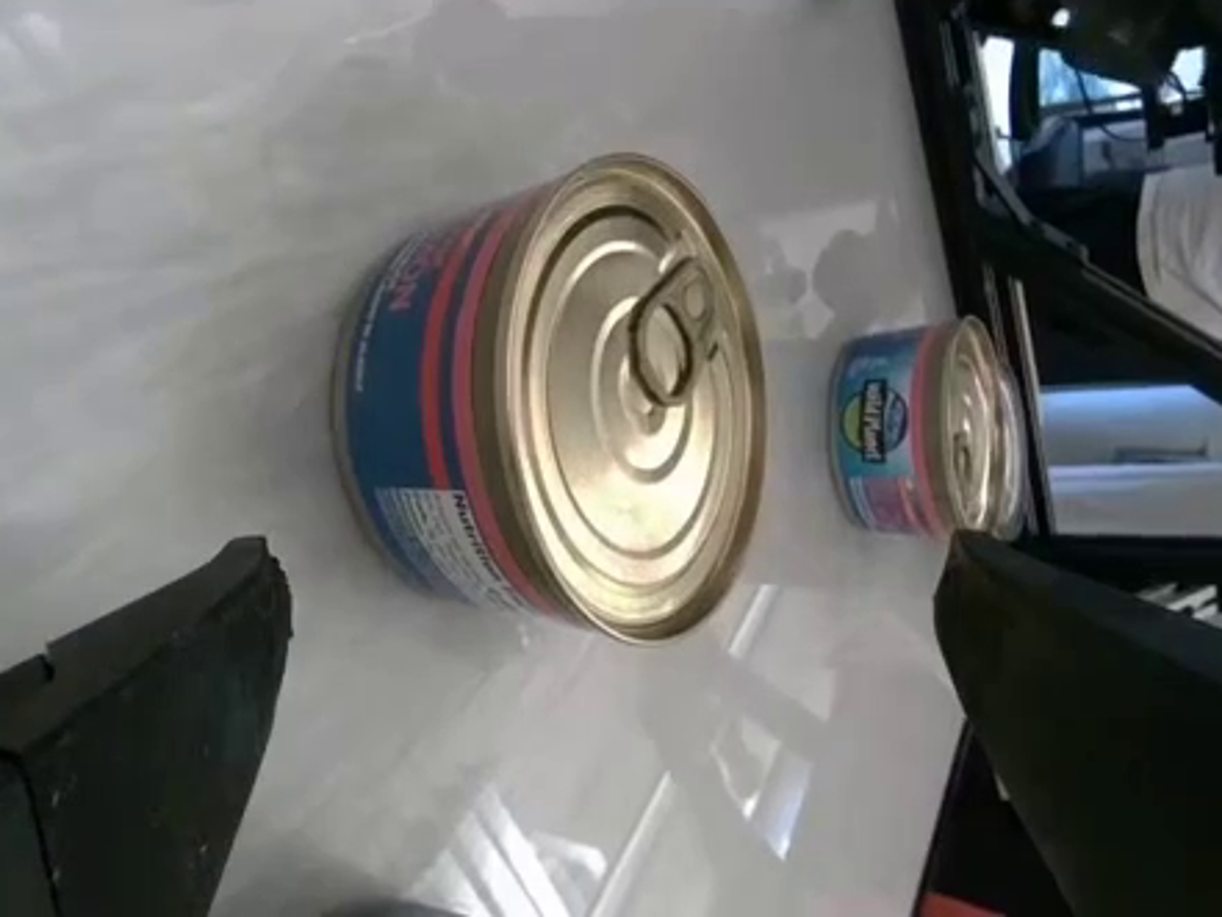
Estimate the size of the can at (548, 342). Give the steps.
Physical span ≈ 7.0 cm
Edge pixels: (548, 184), (548, 616)
Span in the image = 616 - 184 = 432 px
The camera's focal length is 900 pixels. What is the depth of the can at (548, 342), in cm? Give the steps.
Distance from the camera = focal length · physical span / span in the image = 900 · 7.0 / 432 = 14.6 cm
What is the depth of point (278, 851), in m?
0.149
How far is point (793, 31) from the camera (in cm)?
33.5
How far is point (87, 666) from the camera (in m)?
0.073
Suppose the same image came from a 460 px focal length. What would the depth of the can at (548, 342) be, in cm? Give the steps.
Distance from the camera = focal length · physical span / span in the image = 460 · 7.0 / 432 = 7.5 cm
